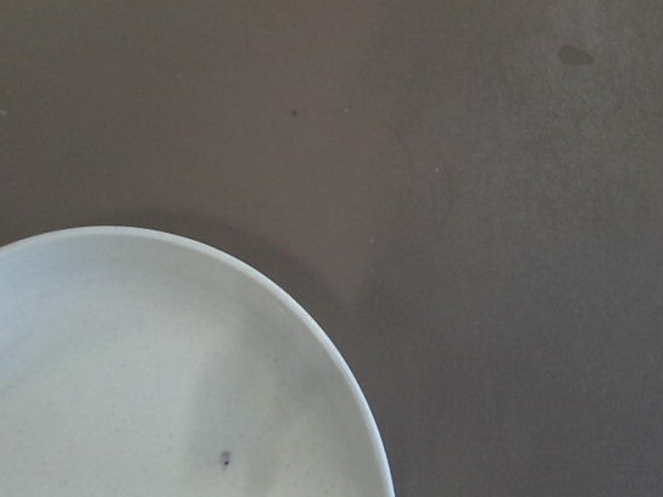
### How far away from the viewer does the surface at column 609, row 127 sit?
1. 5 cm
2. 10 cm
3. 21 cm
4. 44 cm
3.

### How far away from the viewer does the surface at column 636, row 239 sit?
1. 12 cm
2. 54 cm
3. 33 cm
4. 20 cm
4.

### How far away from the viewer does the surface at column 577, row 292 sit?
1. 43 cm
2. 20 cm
2.

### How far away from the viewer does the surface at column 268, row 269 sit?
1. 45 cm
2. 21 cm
2.

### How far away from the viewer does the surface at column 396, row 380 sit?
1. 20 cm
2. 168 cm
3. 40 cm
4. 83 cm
1.

